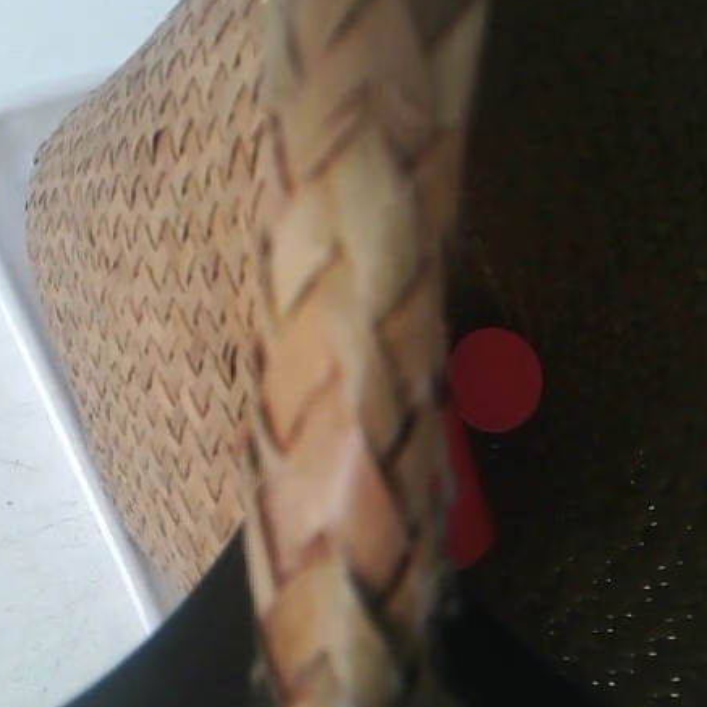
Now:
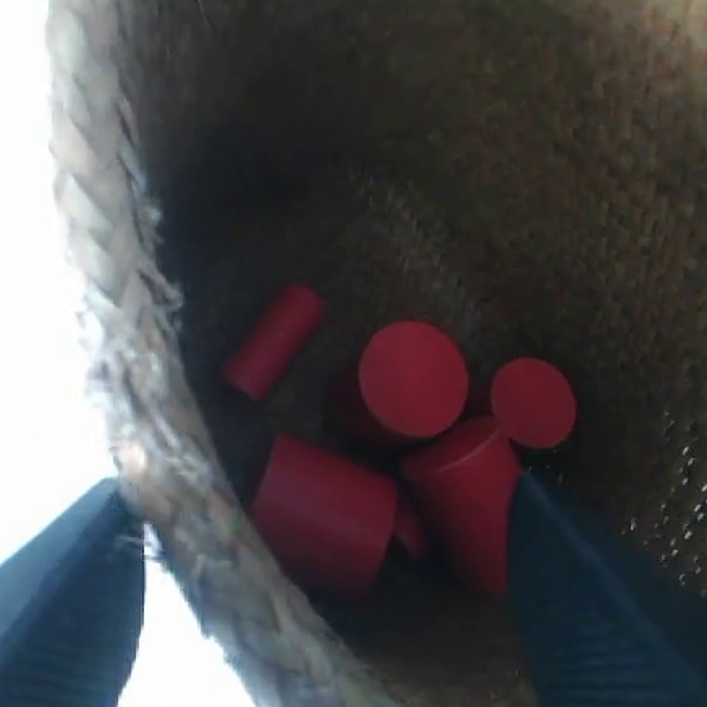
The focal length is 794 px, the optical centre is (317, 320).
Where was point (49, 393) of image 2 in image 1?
out of view
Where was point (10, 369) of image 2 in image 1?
out of view
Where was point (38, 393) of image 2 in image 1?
out of view
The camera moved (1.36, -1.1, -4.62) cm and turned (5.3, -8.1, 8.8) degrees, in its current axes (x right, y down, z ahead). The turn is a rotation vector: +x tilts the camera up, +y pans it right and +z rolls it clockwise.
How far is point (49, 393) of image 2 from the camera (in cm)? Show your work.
Same point in image 1: out of view, so can't triangulate
Estimated depth ≈ 35.7 cm
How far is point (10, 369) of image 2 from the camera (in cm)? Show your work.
Same point in image 1: out of view, so can't triangulate
Estimated depth ≈ 35.7 cm
